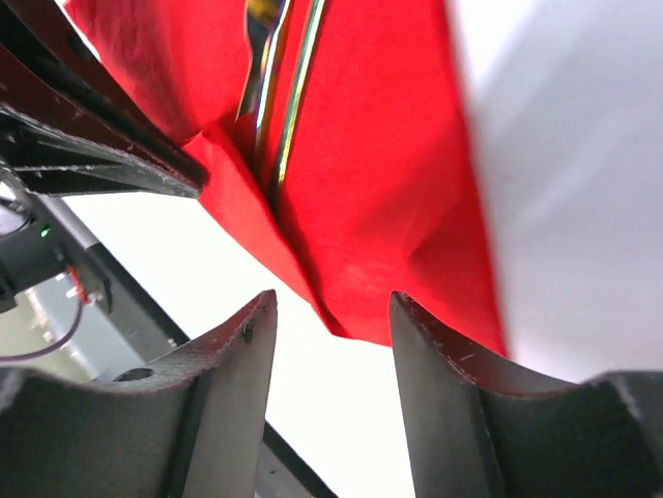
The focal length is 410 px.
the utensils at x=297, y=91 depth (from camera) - 6.1 inches
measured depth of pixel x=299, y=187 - 7.1 inches
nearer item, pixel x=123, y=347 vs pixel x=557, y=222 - Pixel x=557, y=222
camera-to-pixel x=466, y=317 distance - 6.1 inches
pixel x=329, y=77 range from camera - 5.7 inches
